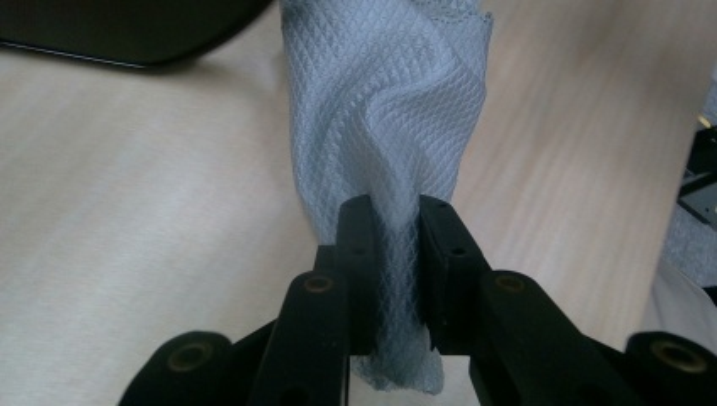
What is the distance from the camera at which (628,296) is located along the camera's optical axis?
5.86 inches

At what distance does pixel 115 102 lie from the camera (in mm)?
112

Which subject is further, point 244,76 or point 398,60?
point 244,76

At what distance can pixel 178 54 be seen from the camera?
0.111m

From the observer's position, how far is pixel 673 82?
182mm

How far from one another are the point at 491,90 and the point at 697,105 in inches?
4.70

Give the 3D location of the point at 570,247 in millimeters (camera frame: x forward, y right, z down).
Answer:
(146, 85, 18)

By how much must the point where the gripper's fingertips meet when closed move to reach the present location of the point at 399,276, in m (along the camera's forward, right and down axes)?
(-0.028, 0.000, 0.010)

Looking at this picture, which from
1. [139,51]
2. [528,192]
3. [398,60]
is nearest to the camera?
[398,60]

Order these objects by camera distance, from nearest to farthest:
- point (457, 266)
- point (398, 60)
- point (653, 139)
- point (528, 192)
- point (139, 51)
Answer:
point (457, 266) → point (398, 60) → point (139, 51) → point (528, 192) → point (653, 139)

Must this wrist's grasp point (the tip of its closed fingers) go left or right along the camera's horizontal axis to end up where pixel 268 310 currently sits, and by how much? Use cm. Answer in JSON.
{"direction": "left", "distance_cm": 3.7}

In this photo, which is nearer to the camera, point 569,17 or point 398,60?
point 398,60

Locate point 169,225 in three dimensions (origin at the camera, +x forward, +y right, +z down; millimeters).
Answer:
(109, -56, 7)

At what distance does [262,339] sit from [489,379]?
0.041 meters

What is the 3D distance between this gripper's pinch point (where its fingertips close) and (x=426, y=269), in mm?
31

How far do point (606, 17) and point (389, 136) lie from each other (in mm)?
164

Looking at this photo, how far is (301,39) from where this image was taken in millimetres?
90

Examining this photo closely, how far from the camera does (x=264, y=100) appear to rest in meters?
0.124

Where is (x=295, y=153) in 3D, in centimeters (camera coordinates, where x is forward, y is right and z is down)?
(9.5, -1.7, -1.3)

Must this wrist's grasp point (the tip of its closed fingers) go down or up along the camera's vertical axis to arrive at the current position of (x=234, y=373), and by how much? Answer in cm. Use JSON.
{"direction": "down", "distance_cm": 1.9}

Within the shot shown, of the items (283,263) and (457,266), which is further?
(283,263)

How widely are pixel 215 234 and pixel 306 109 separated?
0.163 feet

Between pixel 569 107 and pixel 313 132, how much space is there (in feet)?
0.415

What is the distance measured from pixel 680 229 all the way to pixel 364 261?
1.332 metres

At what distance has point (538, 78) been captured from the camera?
15.9 cm

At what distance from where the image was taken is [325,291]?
0.065 metres

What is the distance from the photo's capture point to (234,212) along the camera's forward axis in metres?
0.115
